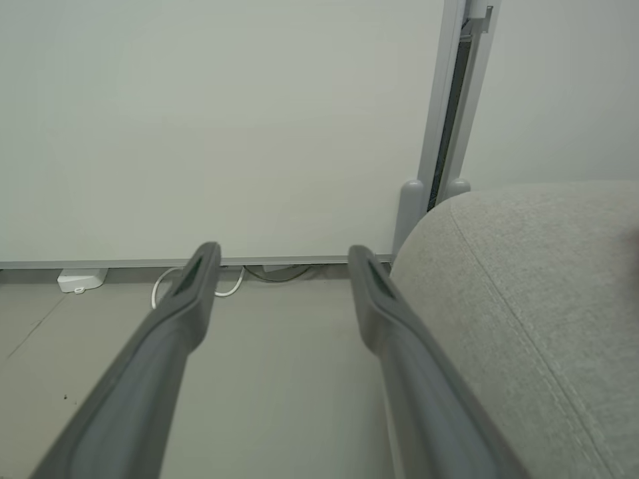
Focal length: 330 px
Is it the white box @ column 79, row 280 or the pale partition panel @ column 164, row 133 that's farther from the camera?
the white box

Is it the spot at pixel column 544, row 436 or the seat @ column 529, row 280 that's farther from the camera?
the seat @ column 529, row 280

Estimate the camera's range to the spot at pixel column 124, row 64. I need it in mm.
468 mm

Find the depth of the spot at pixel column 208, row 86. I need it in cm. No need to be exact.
49 cm

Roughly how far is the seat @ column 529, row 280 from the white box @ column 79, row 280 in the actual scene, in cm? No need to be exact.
83 cm

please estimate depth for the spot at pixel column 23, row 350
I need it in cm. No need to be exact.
55 cm

